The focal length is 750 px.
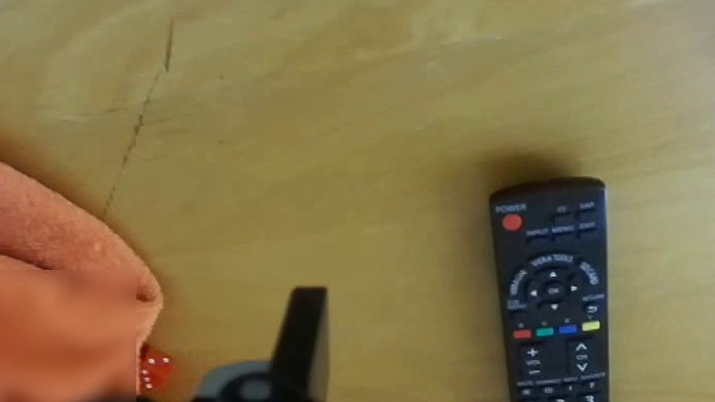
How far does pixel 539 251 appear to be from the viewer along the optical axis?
1.078ft

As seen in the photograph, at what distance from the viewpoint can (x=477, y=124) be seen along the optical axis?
0.33 meters

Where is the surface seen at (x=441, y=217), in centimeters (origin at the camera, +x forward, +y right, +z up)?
(35.1, 4.0, -0.8)

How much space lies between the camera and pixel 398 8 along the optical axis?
0.30m

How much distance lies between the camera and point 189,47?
318mm

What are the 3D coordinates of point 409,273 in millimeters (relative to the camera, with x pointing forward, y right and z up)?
(368, 26, -36)

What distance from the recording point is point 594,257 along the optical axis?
329 millimetres

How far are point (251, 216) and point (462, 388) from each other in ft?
0.49

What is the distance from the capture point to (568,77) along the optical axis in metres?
0.31

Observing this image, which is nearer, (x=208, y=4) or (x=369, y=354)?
(x=208, y=4)

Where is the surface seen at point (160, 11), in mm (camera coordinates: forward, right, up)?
(311, -79, 76)

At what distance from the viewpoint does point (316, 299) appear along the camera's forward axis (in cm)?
14.7

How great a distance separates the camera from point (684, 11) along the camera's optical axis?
298mm

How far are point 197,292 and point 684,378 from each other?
26.1cm

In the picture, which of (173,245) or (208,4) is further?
(173,245)

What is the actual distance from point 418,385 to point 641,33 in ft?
0.70

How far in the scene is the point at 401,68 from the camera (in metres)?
0.32

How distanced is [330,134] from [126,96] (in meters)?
0.09

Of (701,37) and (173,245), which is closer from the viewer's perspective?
(701,37)

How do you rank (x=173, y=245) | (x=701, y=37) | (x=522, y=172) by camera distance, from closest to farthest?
(x=701, y=37), (x=522, y=172), (x=173, y=245)

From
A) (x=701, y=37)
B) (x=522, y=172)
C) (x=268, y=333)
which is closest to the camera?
(x=701, y=37)

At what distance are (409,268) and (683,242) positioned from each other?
13.1 centimetres
